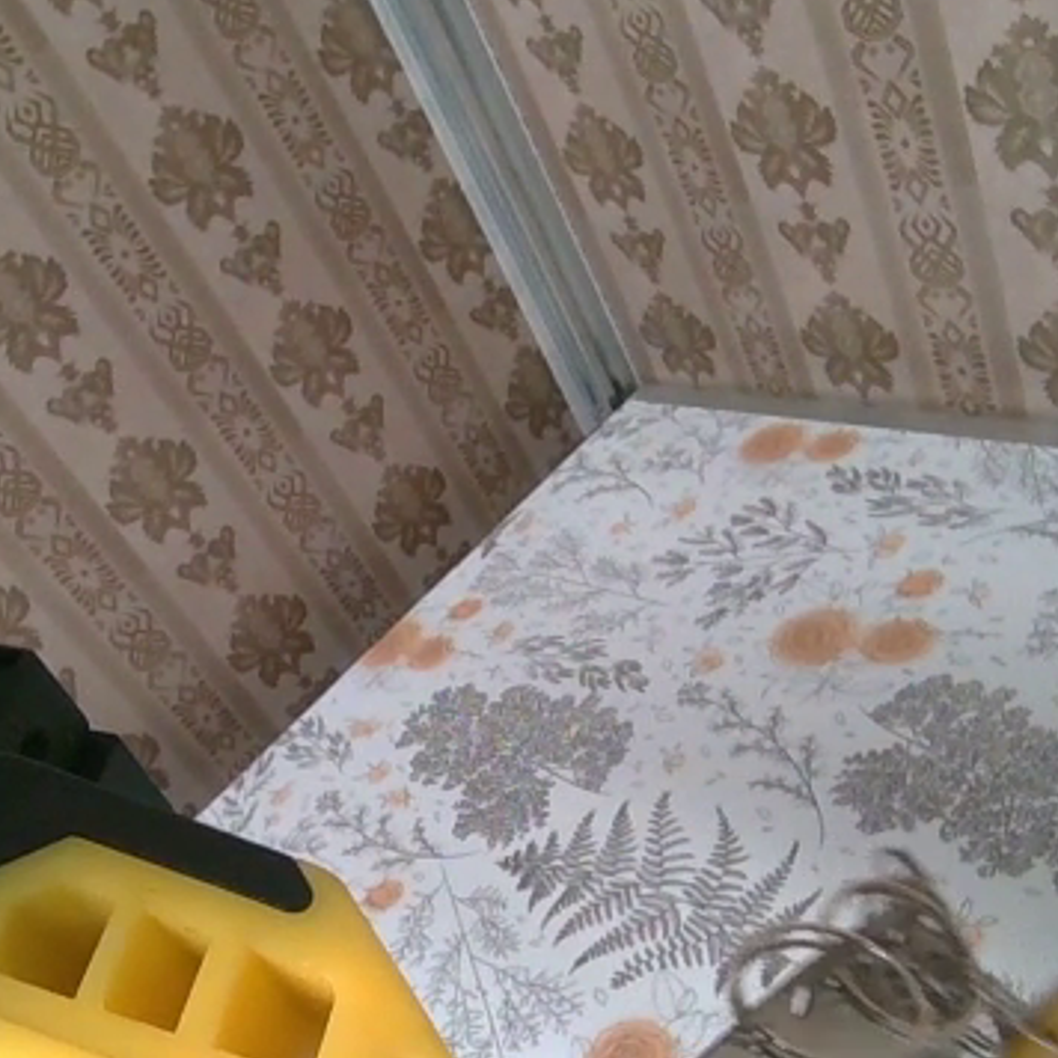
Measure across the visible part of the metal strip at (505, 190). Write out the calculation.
Actual span ≈ 5.2 cm
Opposite edges: (474, 205), (544, 172)
Span in pixels = sqrt((544 - 474)^2 + (205 - 172)^2) = 77 px
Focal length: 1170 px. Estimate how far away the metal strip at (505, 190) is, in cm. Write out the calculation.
Depth = focal length * actual span / span in pixels = 1170 * 5.2 / 77 = 79.0 cm
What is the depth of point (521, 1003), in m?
0.511
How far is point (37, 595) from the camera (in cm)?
72.4
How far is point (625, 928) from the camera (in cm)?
51.0
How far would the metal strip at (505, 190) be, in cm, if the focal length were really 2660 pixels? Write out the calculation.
Depth = focal length * actual span / span in pixels = 2660 * 5.2 / 77 = 179.6 cm
